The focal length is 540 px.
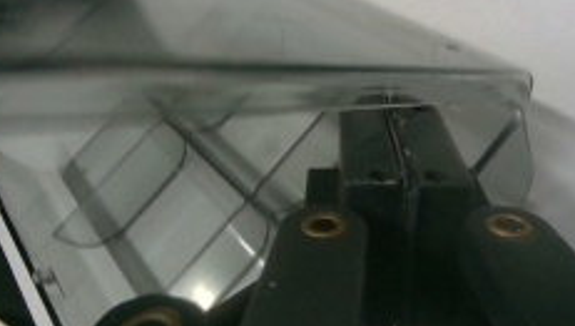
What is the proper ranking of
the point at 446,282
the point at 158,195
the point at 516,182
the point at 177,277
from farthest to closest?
the point at 158,195 > the point at 177,277 > the point at 516,182 > the point at 446,282

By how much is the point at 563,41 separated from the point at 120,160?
187mm

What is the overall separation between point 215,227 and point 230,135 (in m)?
0.039

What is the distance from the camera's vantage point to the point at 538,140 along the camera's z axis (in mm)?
162

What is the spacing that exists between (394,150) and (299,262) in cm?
3.0

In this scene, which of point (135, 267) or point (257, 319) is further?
point (135, 267)

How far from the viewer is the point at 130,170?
0.243m

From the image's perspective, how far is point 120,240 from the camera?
226 mm

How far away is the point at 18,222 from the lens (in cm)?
20.2

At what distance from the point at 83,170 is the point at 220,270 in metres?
0.098

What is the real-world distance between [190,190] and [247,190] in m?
0.027

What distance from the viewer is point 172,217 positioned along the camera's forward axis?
8.63 inches

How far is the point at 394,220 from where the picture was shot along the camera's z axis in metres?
0.078

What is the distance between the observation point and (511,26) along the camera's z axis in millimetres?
185

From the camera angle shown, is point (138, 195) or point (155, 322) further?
point (138, 195)

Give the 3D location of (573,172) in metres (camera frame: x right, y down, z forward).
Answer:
(0.084, 0.003, 0.154)

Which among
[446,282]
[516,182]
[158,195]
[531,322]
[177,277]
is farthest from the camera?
[158,195]

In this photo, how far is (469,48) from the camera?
189 millimetres

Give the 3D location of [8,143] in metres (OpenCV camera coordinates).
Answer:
(-0.124, -0.010, 0.251)

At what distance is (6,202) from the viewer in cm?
20.9

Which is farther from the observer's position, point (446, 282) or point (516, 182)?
point (516, 182)

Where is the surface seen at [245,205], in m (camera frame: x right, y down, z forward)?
(-0.015, 0.015, 0.205)
